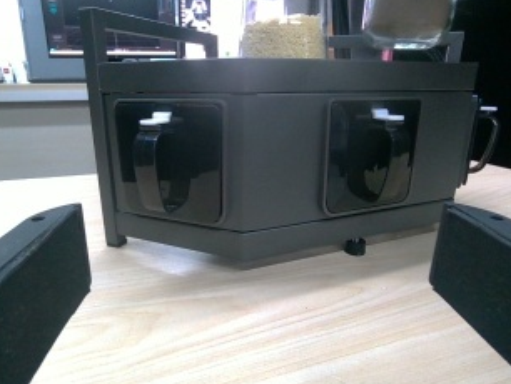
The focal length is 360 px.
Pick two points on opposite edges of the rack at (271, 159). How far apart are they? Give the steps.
Physical span ≈ 35.2 cm
Edge pixels: (92, 125), (464, 180)
Apparent span = √((464 - 92)² + (180 - 125)²) = 376 px
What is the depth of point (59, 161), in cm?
154.6
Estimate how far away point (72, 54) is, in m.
1.75
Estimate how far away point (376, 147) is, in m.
0.28
